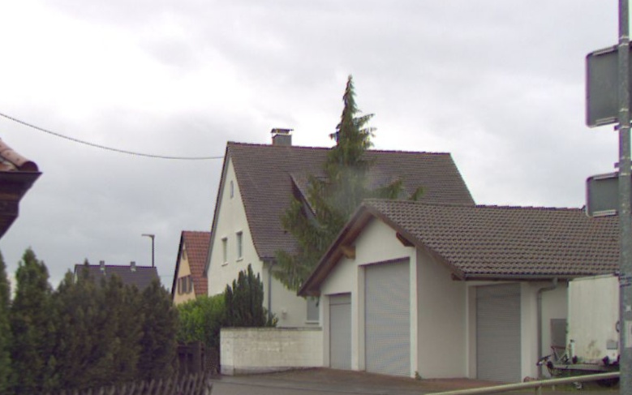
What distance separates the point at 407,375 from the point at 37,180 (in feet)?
57.7

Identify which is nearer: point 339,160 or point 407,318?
point 407,318

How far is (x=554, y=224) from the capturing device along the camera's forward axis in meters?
25.0

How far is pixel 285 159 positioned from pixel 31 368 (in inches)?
1336

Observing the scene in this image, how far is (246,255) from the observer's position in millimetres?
36618

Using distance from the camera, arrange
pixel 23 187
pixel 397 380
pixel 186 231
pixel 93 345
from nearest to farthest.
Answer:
pixel 93 345 → pixel 23 187 → pixel 397 380 → pixel 186 231

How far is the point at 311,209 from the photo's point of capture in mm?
36885

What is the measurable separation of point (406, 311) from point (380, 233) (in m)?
2.53

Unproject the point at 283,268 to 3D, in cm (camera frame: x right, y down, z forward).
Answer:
(-126, 263, 3193)

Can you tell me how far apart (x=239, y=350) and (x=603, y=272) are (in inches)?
519

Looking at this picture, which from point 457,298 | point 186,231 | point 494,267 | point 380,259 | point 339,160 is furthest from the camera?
point 186,231

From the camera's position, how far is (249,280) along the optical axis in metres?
29.5

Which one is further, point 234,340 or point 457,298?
point 234,340

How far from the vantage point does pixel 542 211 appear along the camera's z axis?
26372 mm

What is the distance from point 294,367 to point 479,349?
750cm

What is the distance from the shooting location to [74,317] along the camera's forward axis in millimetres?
5997

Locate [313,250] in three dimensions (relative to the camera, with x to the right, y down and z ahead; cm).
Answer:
(-14, 201, 3259)

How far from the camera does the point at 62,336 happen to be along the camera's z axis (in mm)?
5847

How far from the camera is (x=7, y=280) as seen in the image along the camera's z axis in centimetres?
571

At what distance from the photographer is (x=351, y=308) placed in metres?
27.6

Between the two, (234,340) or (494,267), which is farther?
(234,340)

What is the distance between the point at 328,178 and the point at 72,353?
27443 mm

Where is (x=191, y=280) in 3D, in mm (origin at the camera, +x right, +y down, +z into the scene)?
(-8028, 5104, 52310)
